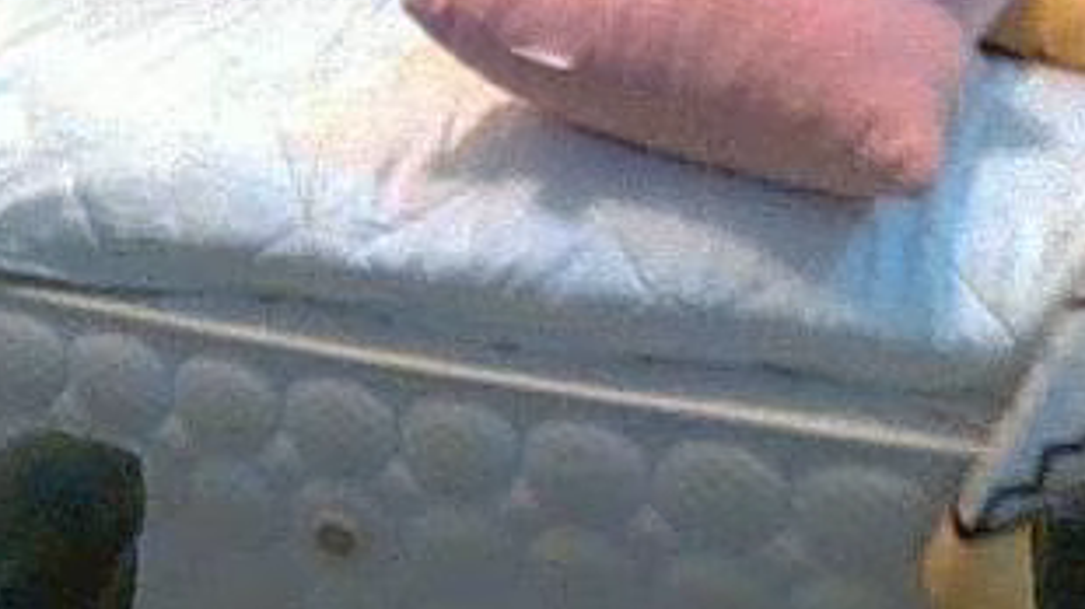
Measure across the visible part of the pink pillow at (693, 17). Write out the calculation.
Real size: about 29.4 cm
Endpoints: (414, 17), (995, 17)
Size in the image = 995 - 414 = 581 px
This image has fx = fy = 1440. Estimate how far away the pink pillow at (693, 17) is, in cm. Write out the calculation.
Distance from the camera = focal length * real size / size in the image = 1440 * 29.4 / 581 = 72.9 cm
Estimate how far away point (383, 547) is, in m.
0.801
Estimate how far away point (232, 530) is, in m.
0.837
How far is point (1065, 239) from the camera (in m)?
0.658
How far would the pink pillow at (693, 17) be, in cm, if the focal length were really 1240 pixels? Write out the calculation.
Distance from the camera = focal length * real size / size in the image = 1240 * 29.4 / 581 = 62.7 cm
